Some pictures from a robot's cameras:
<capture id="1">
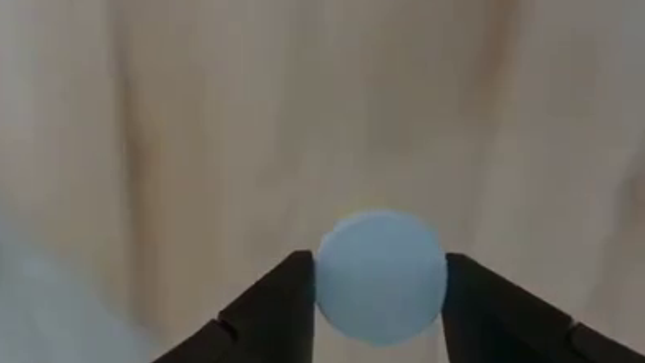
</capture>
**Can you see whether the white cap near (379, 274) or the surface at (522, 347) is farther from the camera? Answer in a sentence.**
Of the white cap near (379, 274) and the surface at (522, 347), the one with the larger depth is the white cap near (379, 274).

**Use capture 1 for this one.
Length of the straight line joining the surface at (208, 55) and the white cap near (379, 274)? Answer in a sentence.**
Going straight from the surface at (208, 55) to the white cap near (379, 274) covers 120mm.

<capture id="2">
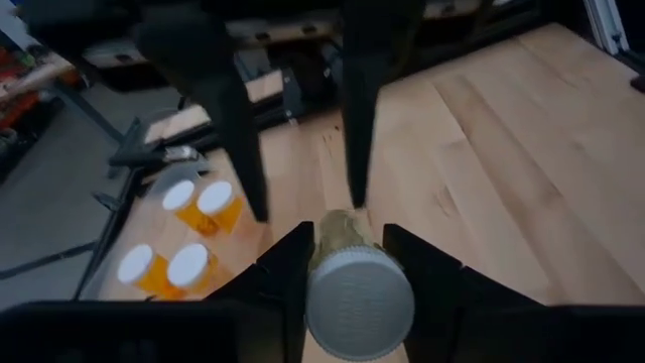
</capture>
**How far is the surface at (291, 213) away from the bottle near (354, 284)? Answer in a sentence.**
The vector from the surface at (291, 213) to the bottle near (354, 284) has a length of 346mm.

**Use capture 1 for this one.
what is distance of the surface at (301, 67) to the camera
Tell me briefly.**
From the lens, the surface at (301, 67) is about 185mm away.

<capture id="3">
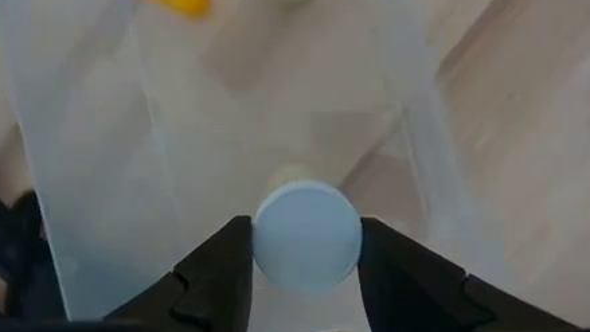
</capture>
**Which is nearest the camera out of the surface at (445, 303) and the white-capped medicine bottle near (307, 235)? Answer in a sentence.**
Comparing how far the surface at (445, 303) and the white-capped medicine bottle near (307, 235) are from the camera, the nearer is the surface at (445, 303).

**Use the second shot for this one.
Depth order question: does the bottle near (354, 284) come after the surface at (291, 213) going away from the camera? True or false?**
False

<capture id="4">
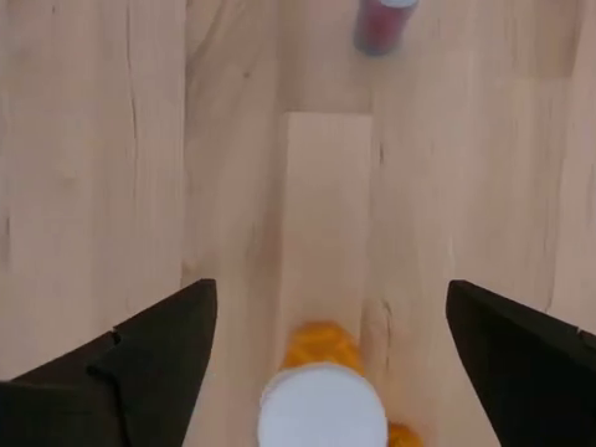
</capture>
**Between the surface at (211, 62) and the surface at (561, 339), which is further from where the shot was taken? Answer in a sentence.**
Comparing the surface at (561, 339) with the surface at (211, 62), the object at greater depth is the surface at (211, 62).

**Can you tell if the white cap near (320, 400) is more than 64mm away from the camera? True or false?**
True

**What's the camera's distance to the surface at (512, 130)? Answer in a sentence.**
Along the camera's viewing axis, the surface at (512, 130) is 188mm out.

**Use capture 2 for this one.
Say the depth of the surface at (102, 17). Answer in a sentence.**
The z-distance from the camera to the surface at (102, 17) is 113mm.

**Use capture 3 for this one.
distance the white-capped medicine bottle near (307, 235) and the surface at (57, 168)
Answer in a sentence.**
The vector from the white-capped medicine bottle near (307, 235) to the surface at (57, 168) has a length of 183mm.

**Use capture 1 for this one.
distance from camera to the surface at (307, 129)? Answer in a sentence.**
The z-distance from the camera to the surface at (307, 129) is 192mm.

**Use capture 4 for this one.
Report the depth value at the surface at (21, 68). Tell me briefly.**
The camera is separated from the surface at (21, 68) by 200mm.

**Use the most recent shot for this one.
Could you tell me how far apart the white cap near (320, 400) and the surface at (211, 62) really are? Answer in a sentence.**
Going straight from the white cap near (320, 400) to the surface at (211, 62) covers 158mm.

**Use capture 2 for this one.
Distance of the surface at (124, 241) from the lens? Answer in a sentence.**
Relative to the camera, the surface at (124, 241) sits at a depth of 498mm.

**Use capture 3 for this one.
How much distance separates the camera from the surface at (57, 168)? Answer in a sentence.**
The range from the camera to the surface at (57, 168) is 230mm.

